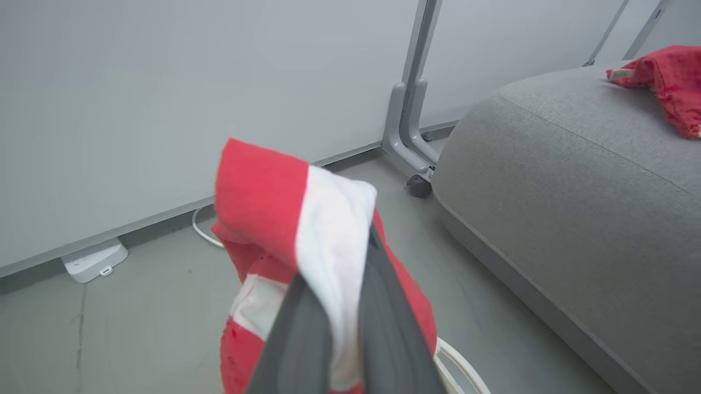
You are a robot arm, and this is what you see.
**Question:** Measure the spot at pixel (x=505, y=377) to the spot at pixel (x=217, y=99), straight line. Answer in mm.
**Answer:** 667 millimetres

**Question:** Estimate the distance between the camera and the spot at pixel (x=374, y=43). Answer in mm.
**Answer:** 557 millimetres

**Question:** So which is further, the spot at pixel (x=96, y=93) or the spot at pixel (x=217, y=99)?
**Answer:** The spot at pixel (x=217, y=99)

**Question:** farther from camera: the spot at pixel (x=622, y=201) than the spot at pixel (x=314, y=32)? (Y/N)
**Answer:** N

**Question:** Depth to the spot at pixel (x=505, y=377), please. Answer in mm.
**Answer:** 427 millimetres

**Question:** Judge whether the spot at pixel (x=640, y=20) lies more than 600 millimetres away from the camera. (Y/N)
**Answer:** Y

